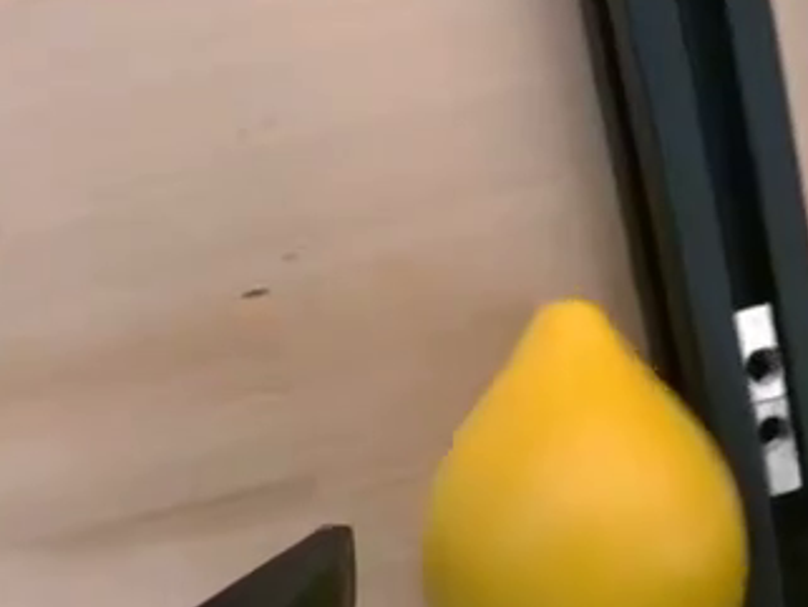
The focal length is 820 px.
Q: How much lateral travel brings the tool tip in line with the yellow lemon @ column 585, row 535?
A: Just about 2 millimetres right.
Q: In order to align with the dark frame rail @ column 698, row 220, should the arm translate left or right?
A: That's right.
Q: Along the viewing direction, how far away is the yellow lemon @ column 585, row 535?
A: Maybe 103 millimetres.
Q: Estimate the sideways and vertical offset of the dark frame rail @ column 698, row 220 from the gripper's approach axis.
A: It's 20 millimetres right and 43 millimetres up.
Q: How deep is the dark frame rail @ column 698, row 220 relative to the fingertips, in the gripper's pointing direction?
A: 23 millimetres in the pointing direction.
